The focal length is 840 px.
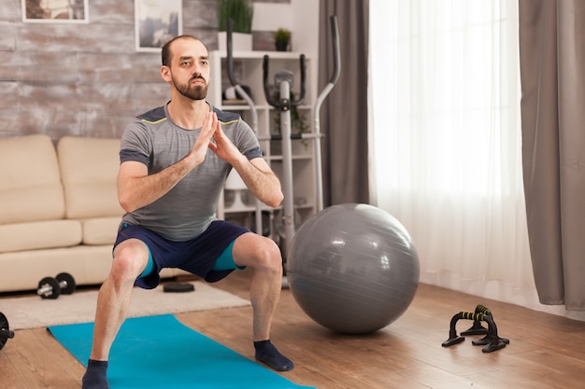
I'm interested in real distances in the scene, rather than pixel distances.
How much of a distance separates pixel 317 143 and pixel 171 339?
179 centimetres

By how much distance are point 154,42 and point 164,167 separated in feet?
10.5

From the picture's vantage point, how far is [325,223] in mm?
3580

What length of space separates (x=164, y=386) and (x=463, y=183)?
228cm

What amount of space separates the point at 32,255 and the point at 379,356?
2.56 metres

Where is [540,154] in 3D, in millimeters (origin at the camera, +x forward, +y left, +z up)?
(3922, -1158, 188)

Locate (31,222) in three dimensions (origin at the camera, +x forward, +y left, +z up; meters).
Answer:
(5.25, 1.63, -0.18)

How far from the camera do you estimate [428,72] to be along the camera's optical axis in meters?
4.88

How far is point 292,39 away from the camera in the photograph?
655 cm

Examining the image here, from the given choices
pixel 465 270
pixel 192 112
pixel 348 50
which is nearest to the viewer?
pixel 192 112

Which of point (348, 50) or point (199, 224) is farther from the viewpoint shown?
point (348, 50)

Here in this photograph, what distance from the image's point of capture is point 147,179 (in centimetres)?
293

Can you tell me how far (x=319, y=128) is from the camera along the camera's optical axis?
541cm

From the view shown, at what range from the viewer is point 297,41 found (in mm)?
6449

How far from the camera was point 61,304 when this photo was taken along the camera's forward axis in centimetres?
461

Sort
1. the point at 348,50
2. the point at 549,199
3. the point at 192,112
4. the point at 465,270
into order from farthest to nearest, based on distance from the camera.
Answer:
1. the point at 348,50
2. the point at 465,270
3. the point at 549,199
4. the point at 192,112

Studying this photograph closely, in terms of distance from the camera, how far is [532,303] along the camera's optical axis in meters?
4.25

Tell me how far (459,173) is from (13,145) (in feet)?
9.43

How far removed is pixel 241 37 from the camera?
6145mm

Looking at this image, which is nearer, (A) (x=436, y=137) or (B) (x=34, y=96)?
(A) (x=436, y=137)

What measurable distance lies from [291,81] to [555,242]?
195 centimetres

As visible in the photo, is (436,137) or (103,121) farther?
(103,121)

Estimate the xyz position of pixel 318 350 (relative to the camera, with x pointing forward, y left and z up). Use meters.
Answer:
(3.46, -0.11, -0.64)
